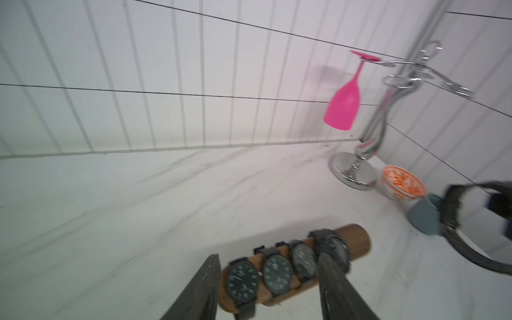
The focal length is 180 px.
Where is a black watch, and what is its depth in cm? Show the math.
Location: (278, 272)
Edges: (262, 273), (290, 264)
Size in the image = sqrt((290 - 262)^2 + (273 - 264)^2) = 29 px
Actual size: about 3.8 cm
Depth = focal length * actual size / size in the image = 180 * 3.8 / 29 = 23.6 cm
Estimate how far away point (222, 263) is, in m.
0.296
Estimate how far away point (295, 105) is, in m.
0.567
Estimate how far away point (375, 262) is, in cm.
35.8
